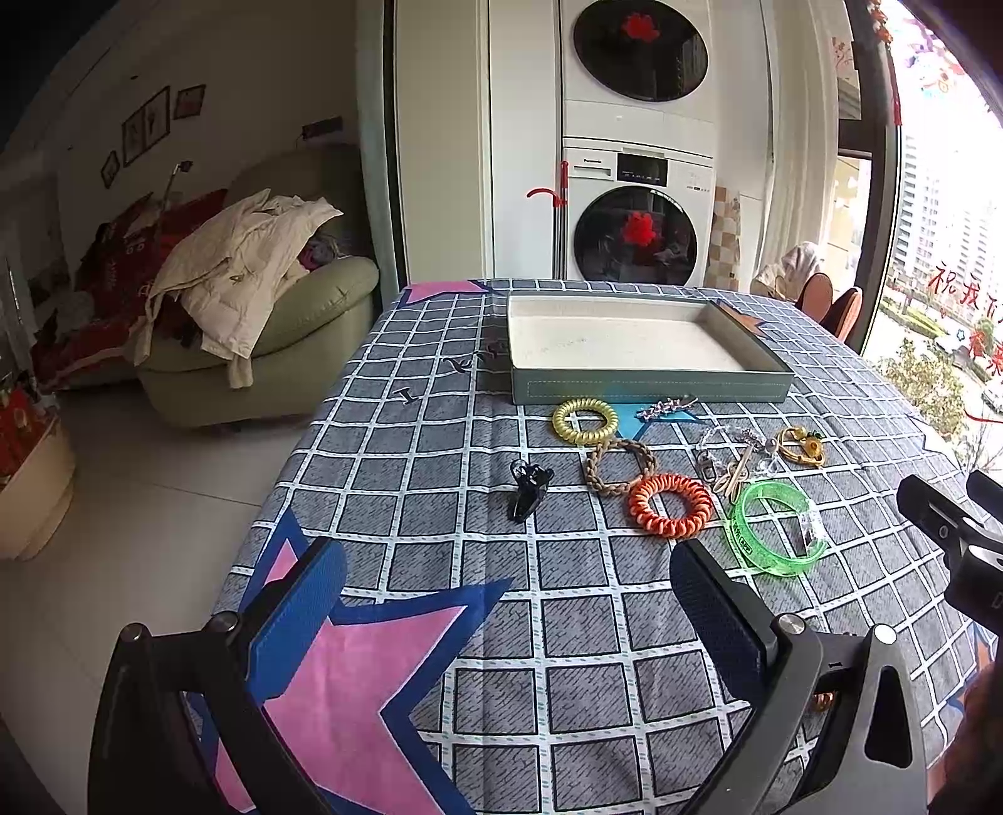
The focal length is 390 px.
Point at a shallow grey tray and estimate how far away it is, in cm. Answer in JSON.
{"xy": [611, 346], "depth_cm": 41.4}
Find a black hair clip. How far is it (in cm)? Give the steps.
Position in the image: (531, 476)
Opposite edges: (531, 514), (532, 464)
Size in the image = √((532 − 531)² + (514 − 464)²) = 50 px
Real size ≈ 3.1 cm
Depth = focal length × real size ÷ size in the image = 390 × 3.1 ÷ 50 = 24.2 cm
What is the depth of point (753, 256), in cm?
135.5
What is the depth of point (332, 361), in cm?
100.6
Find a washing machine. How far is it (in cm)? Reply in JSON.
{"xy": [639, 205], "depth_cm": 119.8}
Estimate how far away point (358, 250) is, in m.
1.212
